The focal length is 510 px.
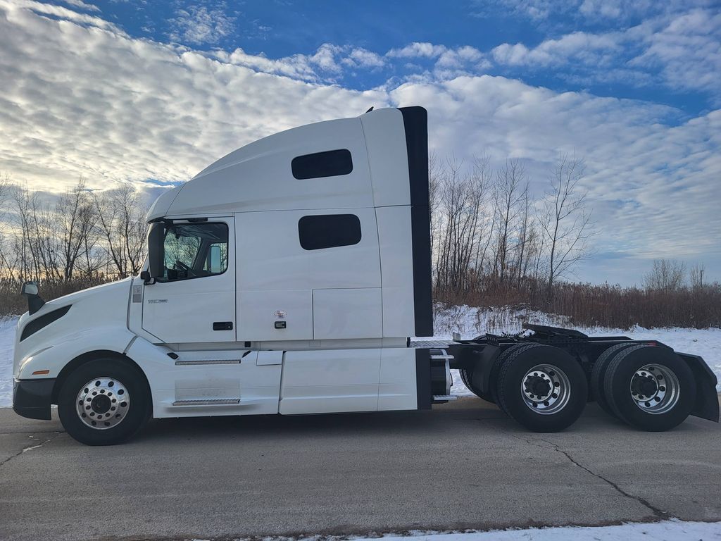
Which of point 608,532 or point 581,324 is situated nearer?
point 608,532

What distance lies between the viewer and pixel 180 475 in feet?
17.2

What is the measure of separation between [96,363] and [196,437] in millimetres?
1582

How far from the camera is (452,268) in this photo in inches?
1050

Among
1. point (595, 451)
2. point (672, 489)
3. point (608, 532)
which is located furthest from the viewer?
point (595, 451)

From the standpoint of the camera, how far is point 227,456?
5883 mm

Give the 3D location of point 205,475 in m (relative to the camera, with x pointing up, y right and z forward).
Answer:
(-2.10, -1.60, 5.27)

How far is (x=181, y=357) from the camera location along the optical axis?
643 centimetres

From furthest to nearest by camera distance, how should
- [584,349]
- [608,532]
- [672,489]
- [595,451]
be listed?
1. [584,349]
2. [595,451]
3. [672,489]
4. [608,532]

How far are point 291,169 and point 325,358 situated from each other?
2.48 m

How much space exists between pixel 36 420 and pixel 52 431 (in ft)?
3.03

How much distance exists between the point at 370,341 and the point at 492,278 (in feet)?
59.7

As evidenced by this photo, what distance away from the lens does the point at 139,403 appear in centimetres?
626

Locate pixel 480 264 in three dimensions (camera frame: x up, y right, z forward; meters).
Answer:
(0.31, 6.14, 26.20)

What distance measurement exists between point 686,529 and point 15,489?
19.3 ft

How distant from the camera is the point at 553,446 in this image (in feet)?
20.3

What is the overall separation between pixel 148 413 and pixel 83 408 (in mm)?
751

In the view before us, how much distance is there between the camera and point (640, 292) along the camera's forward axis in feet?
69.7

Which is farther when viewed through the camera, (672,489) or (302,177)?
(302,177)

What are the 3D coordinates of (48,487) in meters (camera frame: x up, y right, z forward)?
(-2.10, -3.03, 4.97)

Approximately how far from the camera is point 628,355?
6.90 metres

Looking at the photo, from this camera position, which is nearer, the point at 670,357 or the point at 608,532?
the point at 608,532

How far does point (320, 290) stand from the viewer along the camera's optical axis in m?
6.57
